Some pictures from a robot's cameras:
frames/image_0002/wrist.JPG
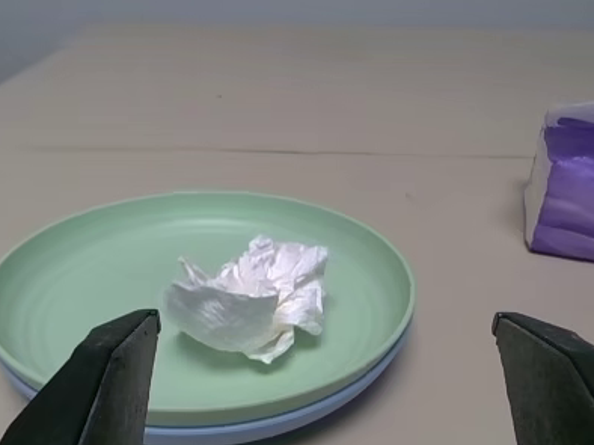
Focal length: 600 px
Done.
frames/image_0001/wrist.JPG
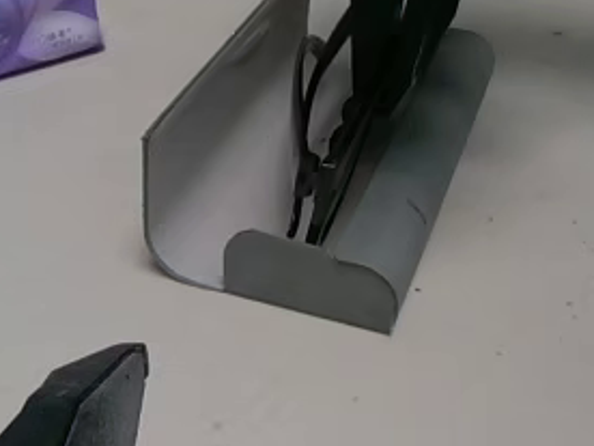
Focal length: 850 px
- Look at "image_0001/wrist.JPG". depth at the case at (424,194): 28 centimeters.
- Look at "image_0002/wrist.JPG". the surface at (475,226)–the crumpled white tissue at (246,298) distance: 20 centimeters.
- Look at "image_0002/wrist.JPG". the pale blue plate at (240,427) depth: 20 centimeters.
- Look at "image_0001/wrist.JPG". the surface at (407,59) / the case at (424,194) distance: 4 centimeters.
